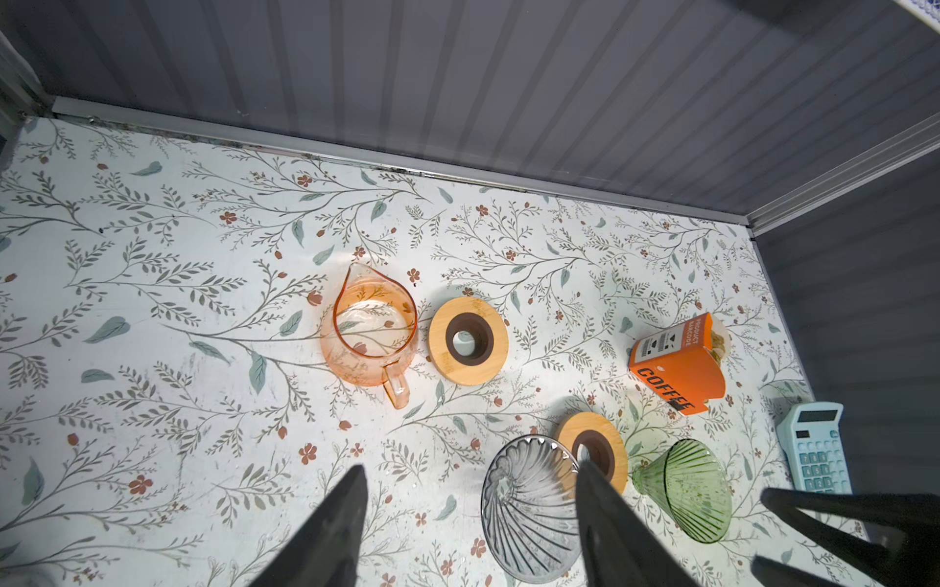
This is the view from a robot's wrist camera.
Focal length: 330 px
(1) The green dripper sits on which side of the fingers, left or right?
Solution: Right
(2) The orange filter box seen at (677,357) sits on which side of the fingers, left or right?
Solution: Right
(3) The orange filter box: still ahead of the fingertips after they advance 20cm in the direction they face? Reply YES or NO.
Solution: YES
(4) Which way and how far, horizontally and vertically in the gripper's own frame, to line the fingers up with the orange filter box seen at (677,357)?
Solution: 26.5cm right; 16.6cm down
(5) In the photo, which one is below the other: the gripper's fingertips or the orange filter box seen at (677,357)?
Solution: The gripper's fingertips
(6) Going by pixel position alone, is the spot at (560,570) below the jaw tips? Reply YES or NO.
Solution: YES
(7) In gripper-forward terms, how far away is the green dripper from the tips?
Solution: Around 19.8cm
